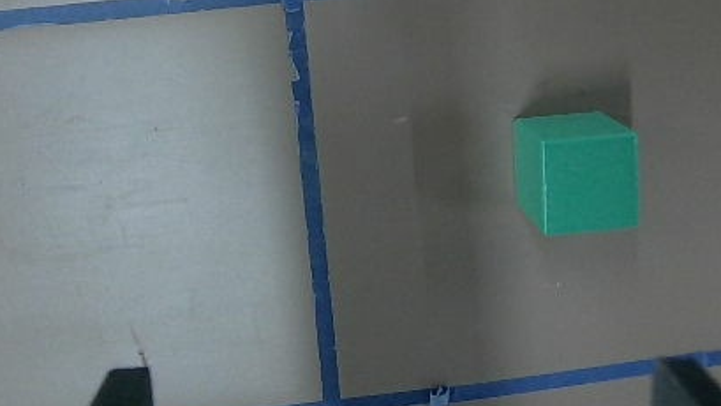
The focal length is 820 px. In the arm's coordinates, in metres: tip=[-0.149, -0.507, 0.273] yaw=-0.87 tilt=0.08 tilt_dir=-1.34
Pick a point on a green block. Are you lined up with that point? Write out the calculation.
Green block: at (575, 173)
Spot straight below the gripper: (321, 118)
Error right in the image ≈ 0.121 m
Error up in the image ≈ -0.024 m
Image right, in the arm's axes = (cos(yaw), sin(yaw)) = (cos(-0.87), sin(-0.87)) = (0.645, -0.764)
Image up, in the arm's axes = (-sin(yaw), cos(yaw)) = (0.764, 0.645)
Move = error right * image right + error up * image up = 0.121 * (0.645, -0.764) + (-0.024) * (0.764, 0.645) = (0.060, -0.108) m
New position = tip + move = (-0.149, -0.507) + (0.060, -0.108) = (-0.089, -0.615) m
Length of the move = sqrt(0.060^2 + (-0.108)^2) = 0.124 m
Lined up (within 0.02 m)? 0.124 >= 0.02, so no
